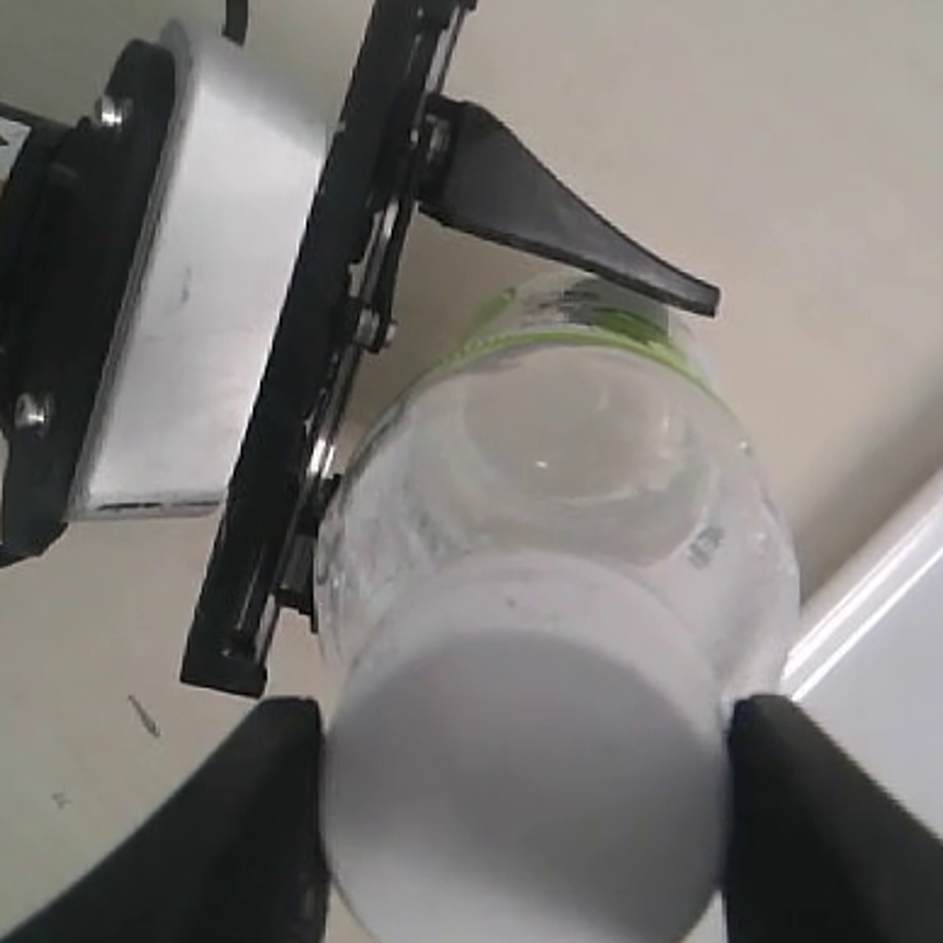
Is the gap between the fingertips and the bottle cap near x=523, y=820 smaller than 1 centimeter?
no
